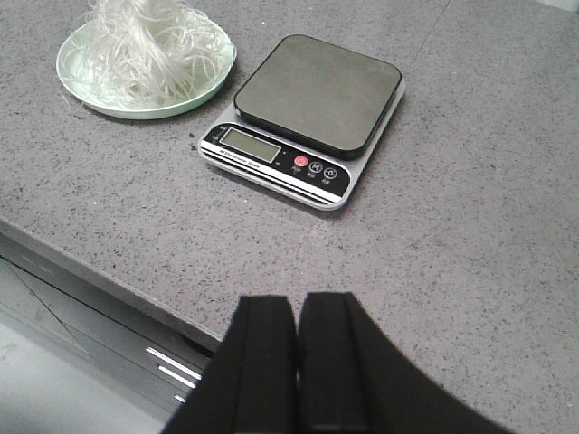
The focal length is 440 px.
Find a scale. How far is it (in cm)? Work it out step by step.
Pixel: (302, 127)
Endpoints: (244, 84), (372, 150)
Apparent size = sqrt((372 - 244)^2 + (150 - 84)^2) = 144 px
Actual size: about 14.0 cm
Distance = focal length * actual size / apparent size = 440 * 14.0 / 144 = 42.8 cm
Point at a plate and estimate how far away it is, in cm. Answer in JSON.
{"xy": [71, 74], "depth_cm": 46.5}
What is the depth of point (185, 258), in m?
0.362
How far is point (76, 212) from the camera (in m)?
0.381
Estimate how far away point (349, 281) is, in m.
0.357
